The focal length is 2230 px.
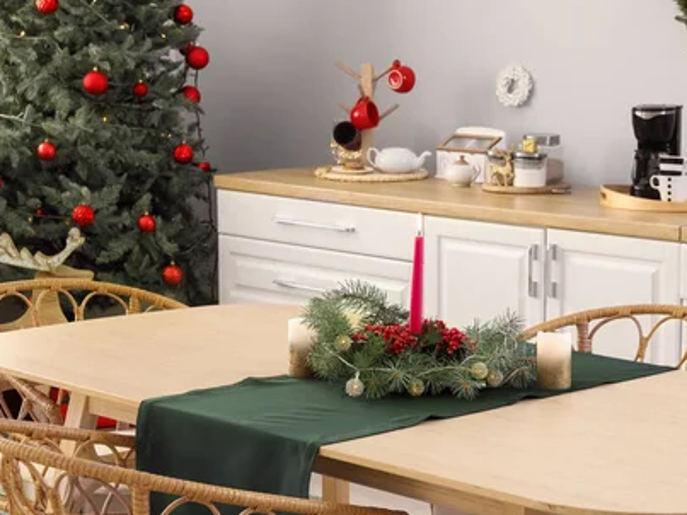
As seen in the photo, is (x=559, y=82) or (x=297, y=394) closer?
(x=297, y=394)

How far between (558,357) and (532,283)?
7.33 feet

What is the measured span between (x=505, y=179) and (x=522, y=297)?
628 millimetres

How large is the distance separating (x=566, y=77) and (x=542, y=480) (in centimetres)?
387

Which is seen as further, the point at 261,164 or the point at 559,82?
the point at 261,164

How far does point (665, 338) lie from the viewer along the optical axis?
5543mm

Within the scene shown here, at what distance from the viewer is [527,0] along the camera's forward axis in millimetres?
6866

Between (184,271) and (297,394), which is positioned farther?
(184,271)

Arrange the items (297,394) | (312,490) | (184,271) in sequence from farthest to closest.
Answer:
1. (184,271)
2. (312,490)
3. (297,394)

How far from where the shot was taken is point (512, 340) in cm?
375

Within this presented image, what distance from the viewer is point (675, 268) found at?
216 inches

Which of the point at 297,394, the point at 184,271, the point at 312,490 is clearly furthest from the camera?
the point at 184,271

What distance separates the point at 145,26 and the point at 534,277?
1.79 metres

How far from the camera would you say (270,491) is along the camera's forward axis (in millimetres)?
3265

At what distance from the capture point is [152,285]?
284 inches

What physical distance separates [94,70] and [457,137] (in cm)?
115

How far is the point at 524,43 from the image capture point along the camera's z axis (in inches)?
272

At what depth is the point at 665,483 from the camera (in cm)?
300

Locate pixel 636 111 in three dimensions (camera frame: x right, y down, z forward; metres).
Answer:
(0.80, -0.40, 6.05)

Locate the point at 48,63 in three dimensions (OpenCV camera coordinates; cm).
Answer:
(-91, -59, 686)

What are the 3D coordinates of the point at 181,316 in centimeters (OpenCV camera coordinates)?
(-34, 12, 463)

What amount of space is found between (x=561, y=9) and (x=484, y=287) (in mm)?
1091

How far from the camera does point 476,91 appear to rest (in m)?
7.11
